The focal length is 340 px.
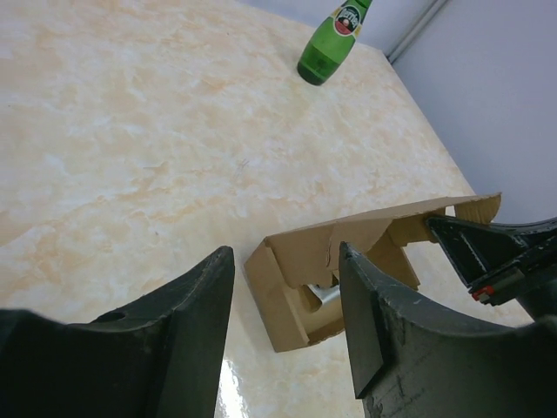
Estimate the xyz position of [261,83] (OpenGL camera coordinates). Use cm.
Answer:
(-3.4, 20.0, -53.8)

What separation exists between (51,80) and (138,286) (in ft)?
0.80

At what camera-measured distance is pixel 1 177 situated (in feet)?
0.93

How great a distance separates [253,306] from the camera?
1.096ft

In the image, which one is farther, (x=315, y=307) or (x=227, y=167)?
(x=227, y=167)

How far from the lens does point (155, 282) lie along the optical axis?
30.0 centimetres

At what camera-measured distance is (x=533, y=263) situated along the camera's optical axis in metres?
0.29

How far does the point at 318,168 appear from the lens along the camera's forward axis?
49.9 centimetres

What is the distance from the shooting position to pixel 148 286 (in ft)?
0.97

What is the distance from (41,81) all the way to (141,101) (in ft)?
0.32

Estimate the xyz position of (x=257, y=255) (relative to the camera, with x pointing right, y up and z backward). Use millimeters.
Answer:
(-25, -44, -326)

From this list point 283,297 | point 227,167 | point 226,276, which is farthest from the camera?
point 227,167

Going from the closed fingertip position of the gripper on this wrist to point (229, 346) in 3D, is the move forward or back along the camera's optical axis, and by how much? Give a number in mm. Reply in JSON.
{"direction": "forward", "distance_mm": 153}

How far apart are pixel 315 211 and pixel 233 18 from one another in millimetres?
399

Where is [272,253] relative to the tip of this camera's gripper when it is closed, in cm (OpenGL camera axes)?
(-1.0, -2.1, -16.2)

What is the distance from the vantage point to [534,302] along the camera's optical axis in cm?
29.3

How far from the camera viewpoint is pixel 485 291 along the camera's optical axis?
0.31 m

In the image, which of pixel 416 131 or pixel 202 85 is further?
pixel 416 131

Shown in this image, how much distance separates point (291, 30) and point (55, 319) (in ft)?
2.14

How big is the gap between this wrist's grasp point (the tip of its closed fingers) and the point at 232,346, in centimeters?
19.2

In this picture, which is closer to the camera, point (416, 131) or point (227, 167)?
point (227, 167)

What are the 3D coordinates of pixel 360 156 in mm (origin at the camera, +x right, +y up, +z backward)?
(131, 89, -571)

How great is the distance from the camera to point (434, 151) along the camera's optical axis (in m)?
0.73

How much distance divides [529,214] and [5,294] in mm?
830

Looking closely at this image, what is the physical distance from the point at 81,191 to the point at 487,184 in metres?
0.77

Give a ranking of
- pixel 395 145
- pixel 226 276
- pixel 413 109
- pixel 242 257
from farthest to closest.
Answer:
pixel 413 109 > pixel 395 145 > pixel 242 257 > pixel 226 276

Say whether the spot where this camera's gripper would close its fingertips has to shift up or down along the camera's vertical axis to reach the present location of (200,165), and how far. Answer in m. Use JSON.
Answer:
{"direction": "up", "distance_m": 0.071}
